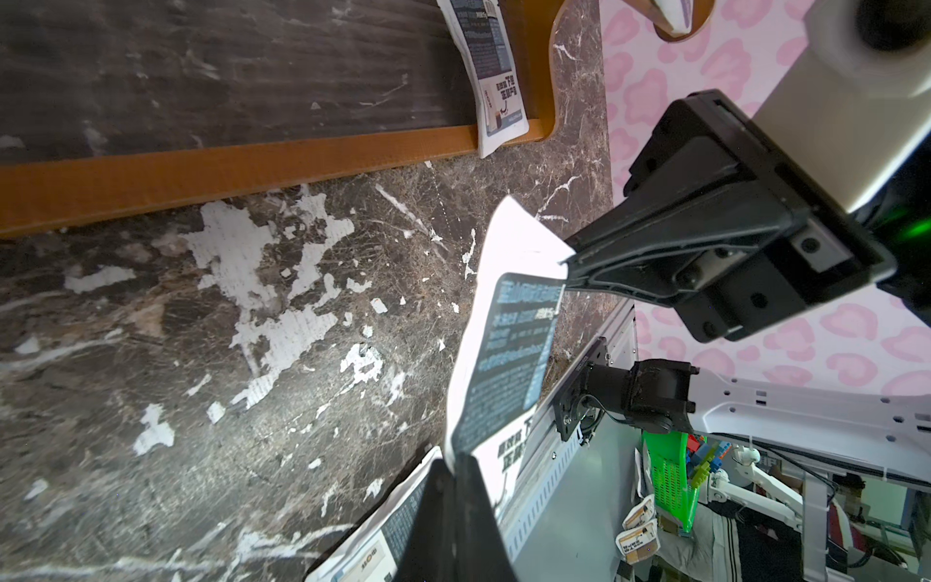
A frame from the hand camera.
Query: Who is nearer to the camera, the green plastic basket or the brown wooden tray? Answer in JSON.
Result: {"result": "brown wooden tray"}
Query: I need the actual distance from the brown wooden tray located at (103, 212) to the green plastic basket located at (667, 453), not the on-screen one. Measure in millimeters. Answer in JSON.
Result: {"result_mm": 936}
